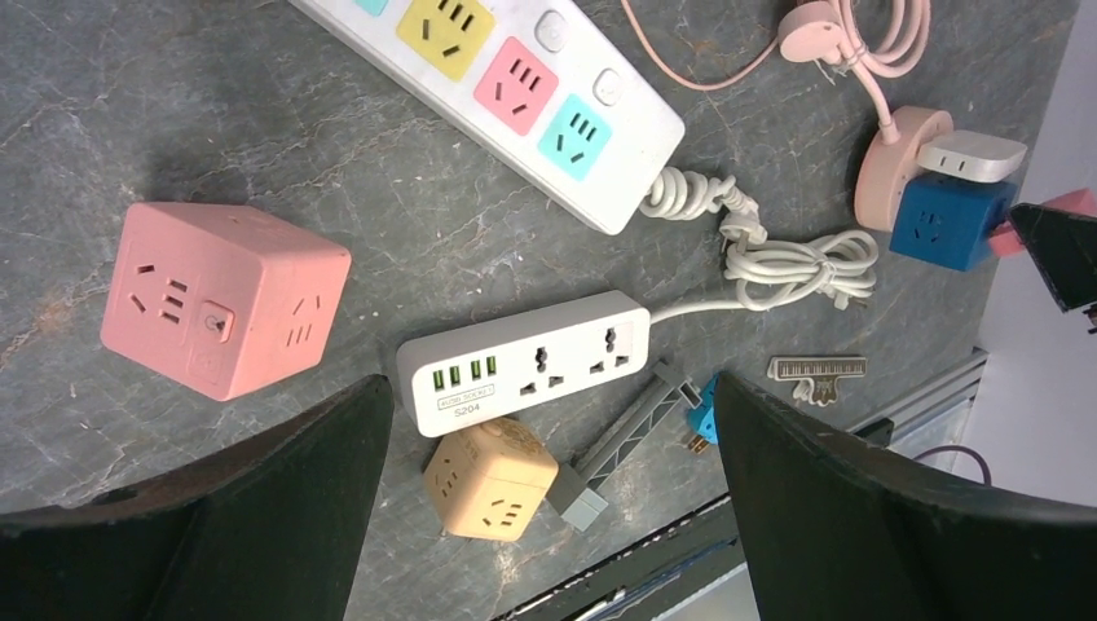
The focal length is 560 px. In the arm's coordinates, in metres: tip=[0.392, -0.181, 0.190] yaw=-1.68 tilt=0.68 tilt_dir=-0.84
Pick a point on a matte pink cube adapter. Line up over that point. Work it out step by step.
Matte pink cube adapter: at (227, 283)
Spot straight below the gripper: (390, 233)
Error right in the picture ~ -0.074 m
Error up in the picture ~ 0.008 m (as if seen from straight overhead; perspective puts the point's pixel below the landing spot)
Picture right, in the arm's axes = (cos(yaw), sin(yaw)) = (cos(-1.68), sin(-1.68)) = (-0.109, -0.994)
Picture up, in the arm's axes = (-sin(yaw), cos(yaw)) = (0.994, -0.109)
Move = error right * picture right + error up * picture up = -0.074 * (-0.109, -0.994) + 0.008 * (0.994, -0.109) = (0.016, 0.073) m
New position = tip + move = (0.392, -0.181) + (0.016, 0.073) = (0.408, -0.108) m
Length of the move = sqrt(0.016**2 + 0.073**2) = 0.075 m
Lined up before moving (within 0.02 m)? 0.075 >= 0.02, so no
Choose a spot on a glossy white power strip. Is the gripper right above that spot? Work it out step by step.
Glossy white power strip: at (591, 149)
Spot straight below the gripper: (390, 233)
Error right in the picture ~ 0.103 m
Error up in the picture ~ 0.040 m
Picture right, in the arm's axes = (cos(yaw), sin(yaw)) = (cos(-1.68), sin(-1.68)) = (-0.109, -0.994)
Picture up, in the arm's axes = (-sin(yaw), cos(yaw)) = (0.994, -0.109)
Move = error right * picture right + error up * picture up = 0.103 * (-0.109, -0.994) + 0.040 * (0.994, -0.109) = (0.029, -0.107) m
New position = tip + move = (0.392, -0.181) + (0.029, -0.107) = (0.421, -0.288) m
Length of the move = sqrt(0.029**2 + (-0.107)**2) = 0.111 m
Lined up (within 0.02 m)? 0.111 >= 0.02, so no
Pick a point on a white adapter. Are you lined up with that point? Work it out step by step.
White adapter: at (485, 369)
Spot straight below the gripper: (390, 233)
Error right in the picture ~ 0.039 m
Error up in the picture ~ -0.078 m
Picture right, in the arm's axes = (cos(yaw), sin(yaw)) = (cos(-1.68), sin(-1.68)) = (-0.109, -0.994)
Picture up, in the arm's axes = (-sin(yaw), cos(yaw)) = (0.994, -0.109)
Move = error right * picture right + error up * picture up = 0.039 * (-0.109, -0.994) + (-0.078) * (0.994, -0.109) = (-0.082, -0.030) m
New position = tip + move = (0.392, -0.181) + (-0.082, -0.030) = (0.310, -0.211) m
Length of the move = sqrt((-0.082)**2 + (-0.030)**2) = 0.087 m
Lined up (within 0.02 m)? 0.087 >= 0.02, so no
